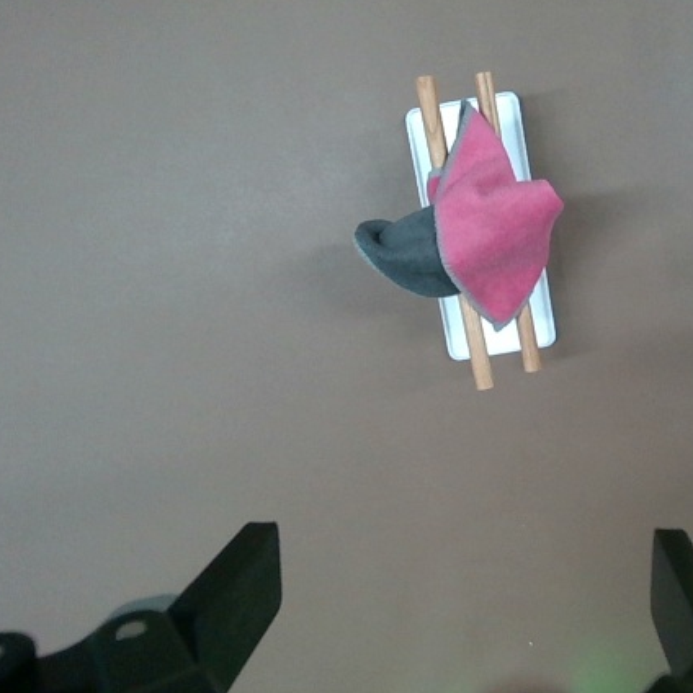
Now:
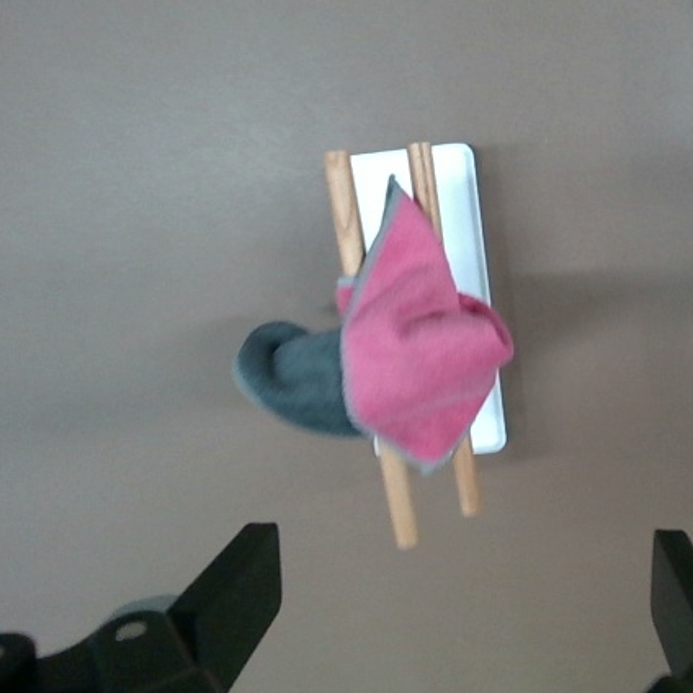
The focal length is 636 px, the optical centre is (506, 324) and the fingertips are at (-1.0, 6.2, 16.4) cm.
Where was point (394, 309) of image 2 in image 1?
[473, 183]
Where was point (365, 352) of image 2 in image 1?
[454, 212]
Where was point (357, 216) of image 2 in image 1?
[441, 126]
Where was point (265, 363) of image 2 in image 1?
[375, 240]
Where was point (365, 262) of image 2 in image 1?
[448, 158]
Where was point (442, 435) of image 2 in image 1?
[509, 297]
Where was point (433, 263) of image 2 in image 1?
[499, 156]
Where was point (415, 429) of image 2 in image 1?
[490, 288]
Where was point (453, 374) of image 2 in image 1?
[520, 220]
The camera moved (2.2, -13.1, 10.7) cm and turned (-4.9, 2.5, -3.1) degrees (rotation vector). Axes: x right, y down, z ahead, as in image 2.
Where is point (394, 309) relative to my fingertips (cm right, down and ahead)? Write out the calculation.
In image 1: (473, 183)
Lens distortion: small
Corrected for the turn = (473, 183) rotated by (4.9, -2.5, 3.1) degrees = (453, 122)
Parallax in y = 122 - 309 = -187 px
Pixels from centre = 122 - 324 = -202 px
Depth = (focal length × move down - pixels from centre × move ahead) / parallax = (636 × (-13.1) - (-202) × 10.7) / (-187) = (-8331.6 - (-2161.4)) / (-187) = -6170.2 / (-187) = 33.0 cm
Right of the camera = (x - centre x) × depth / focal length = (394 - 506) × 33.0 / 636 = -5.8 cm
Down from the camera = (y - centre y) × depth / focal length = (309 - 324) × 33.0 / 636 = -0.8 cm
From the fingertips = (right, down, depth) - fingertips = (-5.8, -0.8, 33.0) - (-1.0, 6.2, 16.4) = (-4.8, -7.0, 16.6) cm
Between the fingers? no
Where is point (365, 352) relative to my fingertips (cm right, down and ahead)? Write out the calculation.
In image 1: (454, 212)
Lens distortion: small
Corrected for the turn = (454, 212) rotated by (4.9, -2.5, 3.1) degrees = (432, 151)
Parallax in y = 151 - 352 = -201 px
Pixels from centre = 151 - 324 = -173 px
Depth = (focal length × move down - pixels from centre × move ahead) / parallax = (636 × (-13.1) - (-173) × 10.7) / (-201) = (-8331.6 - (-1851.1)) / (-201) = -6480.5 / (-201) = 32.2 cm
Right of the camera = (x - centre x) × depth / focal length = (365 - 506) × 32.2 / 636 = -7.1 cm
Down from the camera = (y - centre y) × depth / focal length = (352 - 324) × 32.2 / 636 = 1.4 cm
From the fingertips = (right, down, depth) - fingertips = (-7.1, 1.4, 32.2) - (-1.0, 6.2, 16.4) = (-6.1, -4.8, 15.8) cm
Between the fingers? no
